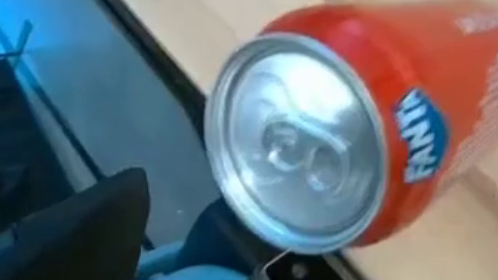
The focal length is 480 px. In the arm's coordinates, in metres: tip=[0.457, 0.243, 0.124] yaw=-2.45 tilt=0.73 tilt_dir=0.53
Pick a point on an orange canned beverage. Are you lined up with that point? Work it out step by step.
Orange canned beverage: at (372, 117)
Going straight down, the gripper lands at: (347, 187)
Gap right in the picture: about 0.007 m
Gap up in the picture: about 0.018 m
Picture right, in the arm's axes = (cos(yaw), sin(yaw)) = (cos(-2.45), sin(-2.45)) = (-0.770, -0.638)
Picture up, in the arm's axes = (-sin(yaw), cos(yaw)) = (0.638, -0.770)
Move = gap right * picture right + gap up * picture up = 0.007 * (-0.770, -0.638) + 0.018 * (0.638, -0.770) = (0.006, -0.018) m
New position = tip + move = (0.457, 0.243) + (0.006, -0.018) = (0.463, 0.225) m
Distance to move = sqrt(0.006^2 + (-0.018)^2) = 0.019 m
Lined up (within 0.02 m)? 0.019 < 0.02, so yes
